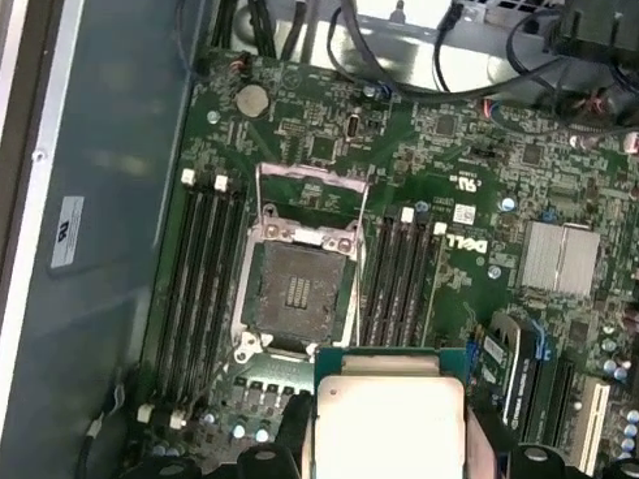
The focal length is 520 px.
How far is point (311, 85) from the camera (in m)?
0.332
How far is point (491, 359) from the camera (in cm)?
28.5
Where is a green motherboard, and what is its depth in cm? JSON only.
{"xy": [342, 215], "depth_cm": 33.2}
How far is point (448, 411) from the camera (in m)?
0.147
